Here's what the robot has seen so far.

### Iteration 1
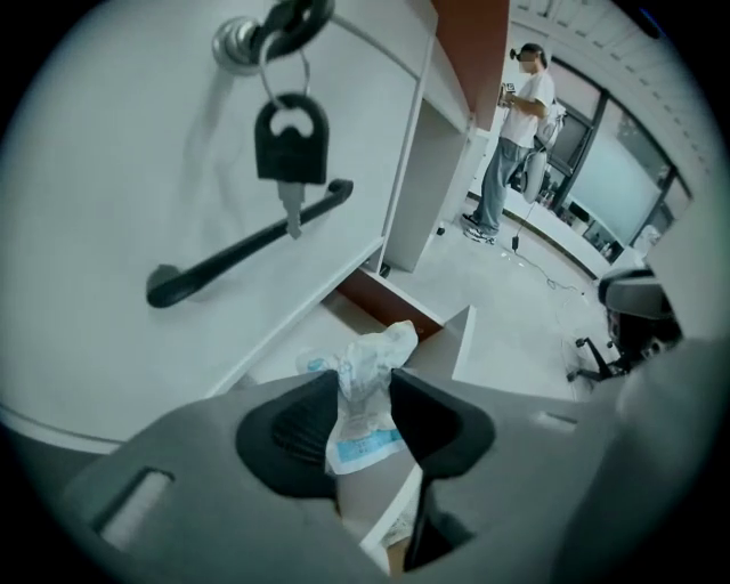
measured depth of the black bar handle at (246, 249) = 5.2 cm.
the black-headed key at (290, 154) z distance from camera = 3.6 cm.
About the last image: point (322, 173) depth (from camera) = 4.1 cm.

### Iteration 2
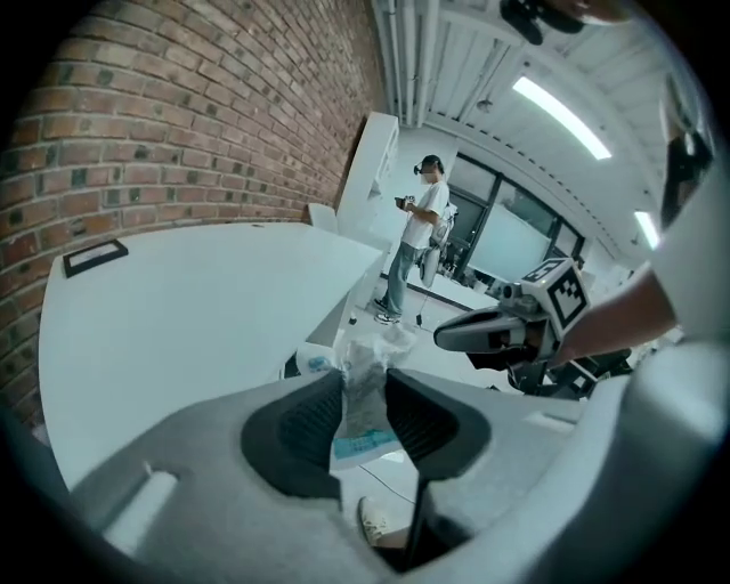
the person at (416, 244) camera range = 143.9 cm.
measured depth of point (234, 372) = 14.1 cm.
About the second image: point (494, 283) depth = 296.6 cm.
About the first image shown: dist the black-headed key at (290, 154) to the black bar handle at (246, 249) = 3.4 cm.
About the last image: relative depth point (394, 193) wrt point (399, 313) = 81.2 cm.
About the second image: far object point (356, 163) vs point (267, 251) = Point (356, 163).
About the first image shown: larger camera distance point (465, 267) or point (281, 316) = Point (465, 267).
